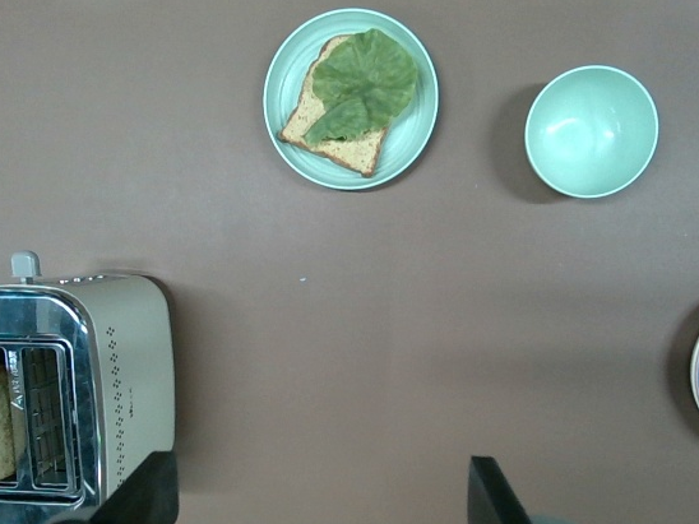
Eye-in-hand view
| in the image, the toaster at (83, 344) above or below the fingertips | above |
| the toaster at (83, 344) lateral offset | left 24 centimetres |
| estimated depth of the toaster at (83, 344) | 46 centimetres |
